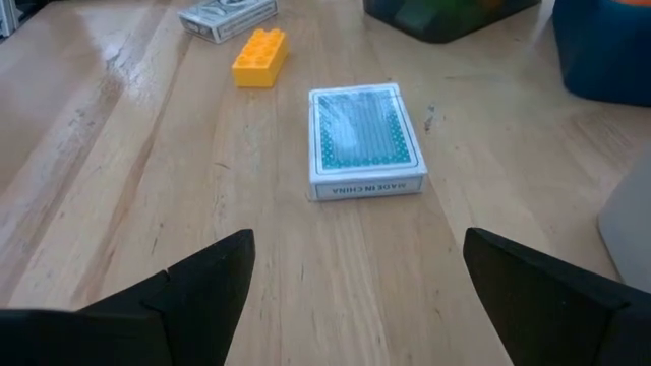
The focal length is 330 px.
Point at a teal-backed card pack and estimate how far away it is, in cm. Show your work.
Position in the image: (367, 163)
Edge pixels: (309, 145), (415, 137)
Size in the image = √((415 - 309)² + (145 - 137)²) = 106 px
Physical size ≈ 6.5 cm
Distance = focal length · physical size / size in the image = 330 · 6.5 / 106 = 20.2 cm
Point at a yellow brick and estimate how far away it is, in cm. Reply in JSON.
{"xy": [258, 61], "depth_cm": 26.9}
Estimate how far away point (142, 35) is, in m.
0.374
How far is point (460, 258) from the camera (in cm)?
16.8
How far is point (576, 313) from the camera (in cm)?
6.4
